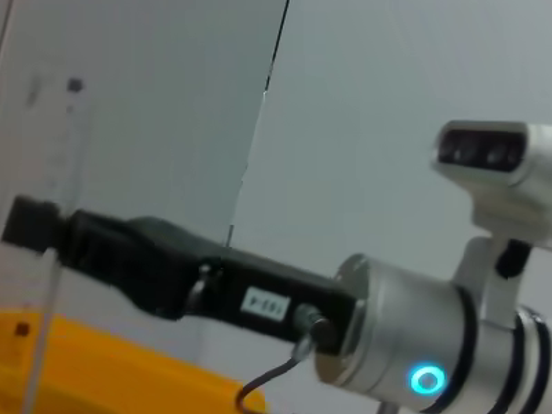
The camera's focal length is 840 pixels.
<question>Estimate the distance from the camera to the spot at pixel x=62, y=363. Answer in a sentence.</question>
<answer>The distance from the camera to the spot at pixel x=62, y=363 comes out to 21.8 in.</answer>
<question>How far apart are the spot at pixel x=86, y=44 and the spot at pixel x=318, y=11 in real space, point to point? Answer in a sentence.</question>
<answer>The distance separating the spot at pixel x=86, y=44 and the spot at pixel x=318, y=11 is roughly 13.4 in.</answer>
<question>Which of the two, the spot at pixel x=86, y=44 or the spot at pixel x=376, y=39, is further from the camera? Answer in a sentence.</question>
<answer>Between the spot at pixel x=376, y=39 and the spot at pixel x=86, y=44, the one that lies farther from the camera is the spot at pixel x=376, y=39.</answer>
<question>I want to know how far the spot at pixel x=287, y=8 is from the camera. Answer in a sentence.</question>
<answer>The estimated depth of the spot at pixel x=287, y=8 from the camera is 35.2 in.</answer>
